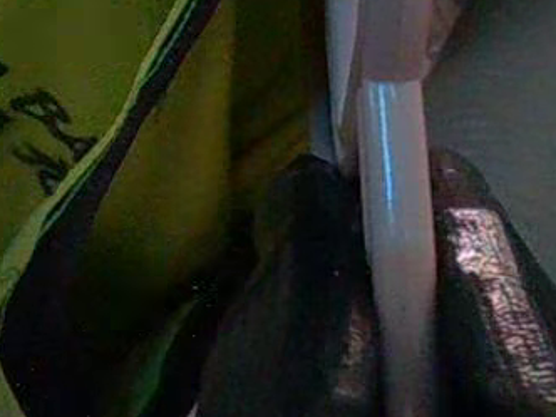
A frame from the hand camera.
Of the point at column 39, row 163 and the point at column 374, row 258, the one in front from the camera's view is the point at column 374, row 258.
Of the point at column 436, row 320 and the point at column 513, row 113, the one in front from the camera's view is the point at column 436, row 320.
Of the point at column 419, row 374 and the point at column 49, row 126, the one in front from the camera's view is the point at column 419, row 374.
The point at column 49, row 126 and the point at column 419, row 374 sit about 9.6 cm from each other.
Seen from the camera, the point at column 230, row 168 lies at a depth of 13.7 cm.
